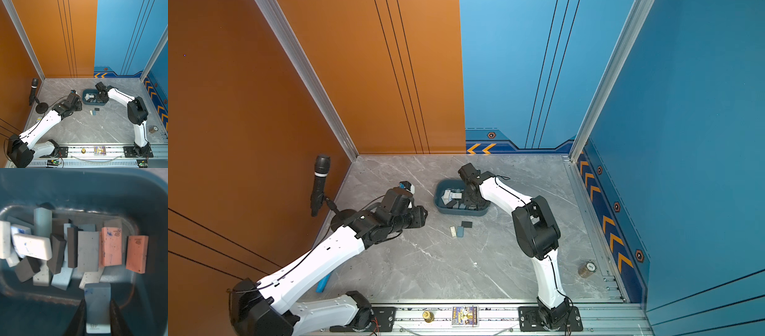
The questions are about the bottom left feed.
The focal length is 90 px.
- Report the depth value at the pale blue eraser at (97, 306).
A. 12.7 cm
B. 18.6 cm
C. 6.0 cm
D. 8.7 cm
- D
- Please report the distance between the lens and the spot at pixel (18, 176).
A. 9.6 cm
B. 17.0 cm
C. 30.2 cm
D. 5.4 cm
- A
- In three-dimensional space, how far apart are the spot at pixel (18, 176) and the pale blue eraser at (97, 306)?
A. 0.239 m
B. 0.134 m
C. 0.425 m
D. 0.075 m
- B
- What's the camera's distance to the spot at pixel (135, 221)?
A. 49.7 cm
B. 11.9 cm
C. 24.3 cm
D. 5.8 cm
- B
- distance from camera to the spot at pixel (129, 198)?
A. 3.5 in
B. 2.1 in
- A
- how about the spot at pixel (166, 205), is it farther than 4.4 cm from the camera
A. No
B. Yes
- B
